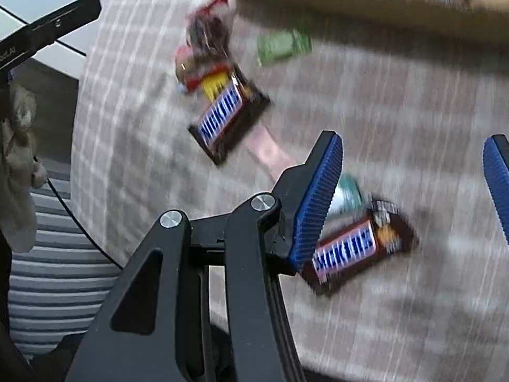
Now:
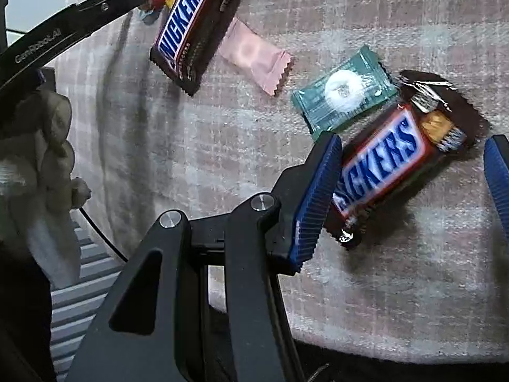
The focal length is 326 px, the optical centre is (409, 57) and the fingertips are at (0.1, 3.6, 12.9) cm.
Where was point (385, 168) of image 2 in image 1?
[351, 254]
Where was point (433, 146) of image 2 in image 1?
[382, 248]
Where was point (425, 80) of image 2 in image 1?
[382, 205]
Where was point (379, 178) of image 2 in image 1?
[346, 260]
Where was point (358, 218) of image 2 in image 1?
[328, 280]
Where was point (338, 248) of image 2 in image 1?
[311, 294]
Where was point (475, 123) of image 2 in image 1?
[410, 237]
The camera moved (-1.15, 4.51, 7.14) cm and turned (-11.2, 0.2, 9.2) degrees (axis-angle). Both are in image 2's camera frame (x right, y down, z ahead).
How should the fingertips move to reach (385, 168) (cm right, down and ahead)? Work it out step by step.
Same point in image 1: (351, 254)
Lens distortion: too large to triangulate
Depth by eye: about 11.6 cm
Right of the camera: about -0.9 cm
Down from the camera: about 4.1 cm
Offset = (right, down, depth) - fingertips = (-0.9, 4.1, 11.6) - (0.1, 3.6, 12.9) = (-1.0, 0.5, -1.3) cm
Between the fingers? yes
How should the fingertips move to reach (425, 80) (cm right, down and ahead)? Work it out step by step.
Same point in image 1: (382, 205)
Lens distortion: too large to triangulate
Depth by eye: about 12.7 cm
Right of the camera = (x - centre x) * depth / focal length = (425 - 409) * 12.7 / 326 = 0.6 cm
Down from the camera = (y - centre y) * depth / focal length = (80 - 57) * 12.7 / 326 = 0.9 cm
Offset = (right, down, depth) - fingertips = (0.6, 0.9, 12.7) - (0.1, 3.6, 12.9) = (0.5, -2.7, -0.2) cm
Between the fingers? no
